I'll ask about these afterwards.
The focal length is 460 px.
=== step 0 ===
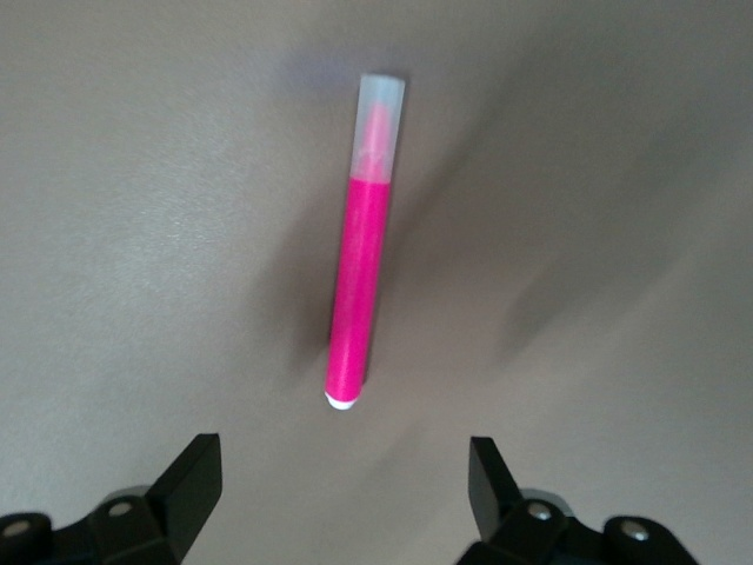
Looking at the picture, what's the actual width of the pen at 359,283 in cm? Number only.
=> 1.6
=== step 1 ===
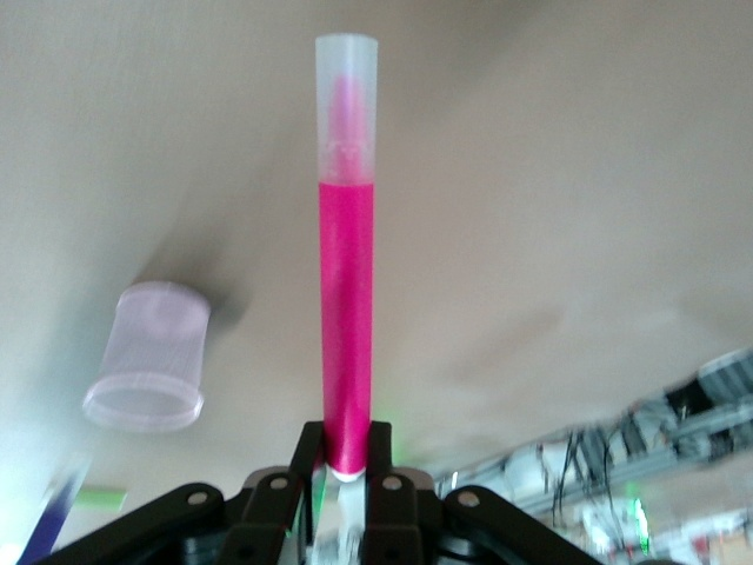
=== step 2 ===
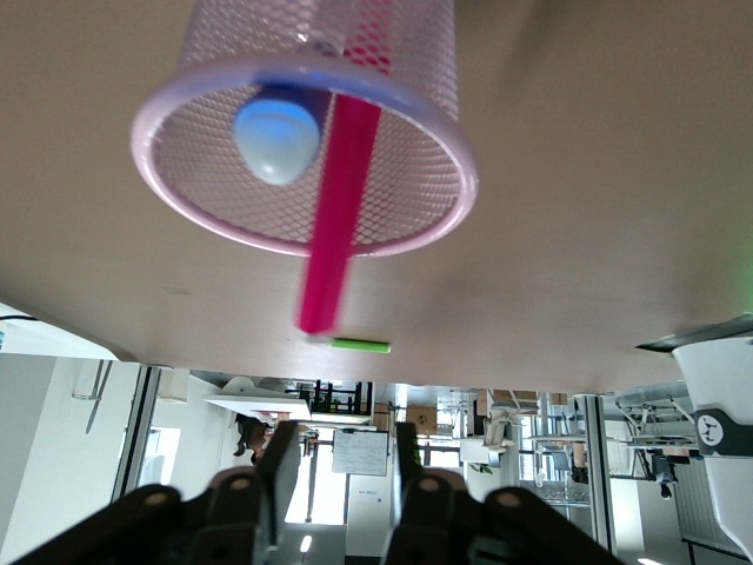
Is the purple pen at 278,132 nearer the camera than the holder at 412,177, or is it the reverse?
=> purple pen
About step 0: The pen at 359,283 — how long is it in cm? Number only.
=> 13.2
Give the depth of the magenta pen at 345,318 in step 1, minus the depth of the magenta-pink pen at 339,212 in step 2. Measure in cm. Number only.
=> -2.0
